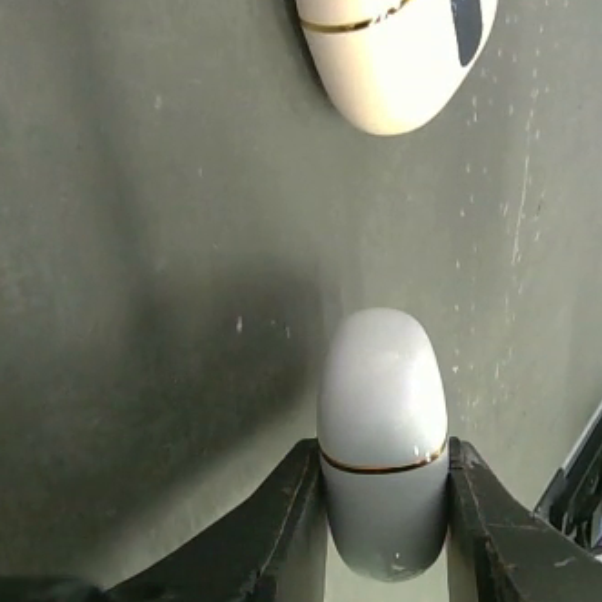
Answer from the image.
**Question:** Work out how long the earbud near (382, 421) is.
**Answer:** 5.0 centimetres

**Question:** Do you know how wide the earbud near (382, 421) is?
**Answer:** 2.2 centimetres

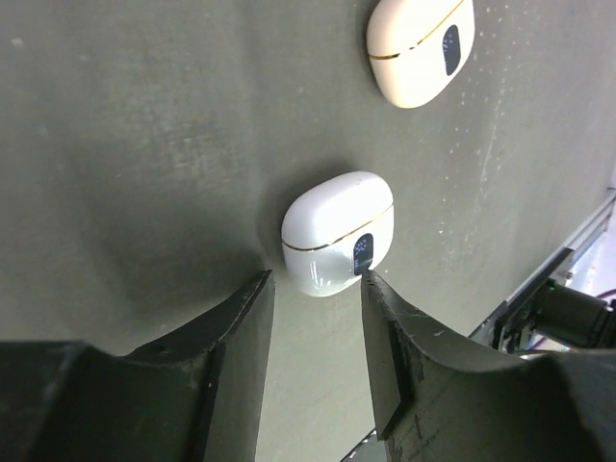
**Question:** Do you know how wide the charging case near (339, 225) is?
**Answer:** 5.0 centimetres

